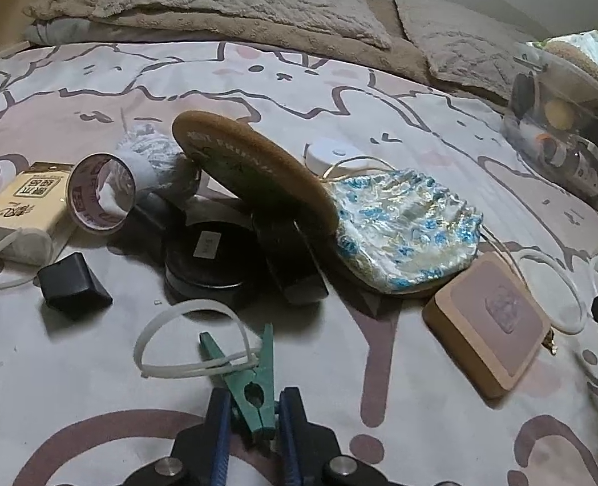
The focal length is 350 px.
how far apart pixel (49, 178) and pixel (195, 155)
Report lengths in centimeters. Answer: 9.0
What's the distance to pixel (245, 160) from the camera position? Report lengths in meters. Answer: 0.141
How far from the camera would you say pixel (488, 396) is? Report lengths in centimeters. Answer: 14.2
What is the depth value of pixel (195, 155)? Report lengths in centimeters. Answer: 17.6
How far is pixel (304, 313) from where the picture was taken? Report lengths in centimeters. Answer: 16.3
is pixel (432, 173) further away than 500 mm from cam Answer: Nope.
